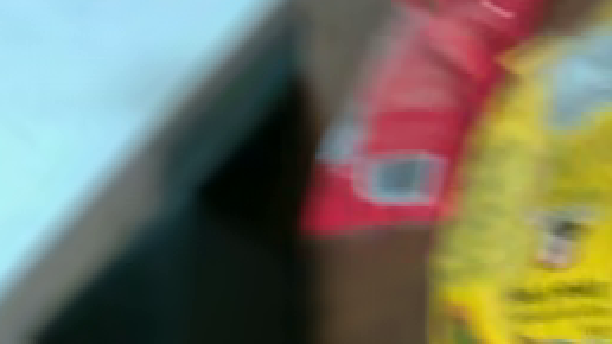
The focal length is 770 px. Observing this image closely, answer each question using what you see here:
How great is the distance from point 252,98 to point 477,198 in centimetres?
32.5

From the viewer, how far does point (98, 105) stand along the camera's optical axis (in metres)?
0.765

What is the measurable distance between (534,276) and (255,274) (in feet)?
0.595

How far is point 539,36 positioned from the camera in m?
0.366

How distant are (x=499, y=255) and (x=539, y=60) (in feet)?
0.272

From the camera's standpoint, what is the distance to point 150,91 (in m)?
0.749

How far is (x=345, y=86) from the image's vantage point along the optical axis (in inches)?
19.40

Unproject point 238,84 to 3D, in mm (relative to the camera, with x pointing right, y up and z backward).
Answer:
(-56, 71, -640)

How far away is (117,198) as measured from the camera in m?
0.765

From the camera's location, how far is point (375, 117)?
383 millimetres

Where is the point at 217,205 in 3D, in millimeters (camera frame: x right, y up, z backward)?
(-48, -18, -410)

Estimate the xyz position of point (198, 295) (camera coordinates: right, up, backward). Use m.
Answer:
(-0.052, -0.059, -0.365)

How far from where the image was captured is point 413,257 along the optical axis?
1.202 ft

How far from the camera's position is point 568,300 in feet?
0.767

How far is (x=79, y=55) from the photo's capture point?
2.374ft

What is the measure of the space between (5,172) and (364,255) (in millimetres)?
573

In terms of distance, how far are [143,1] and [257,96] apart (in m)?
0.161
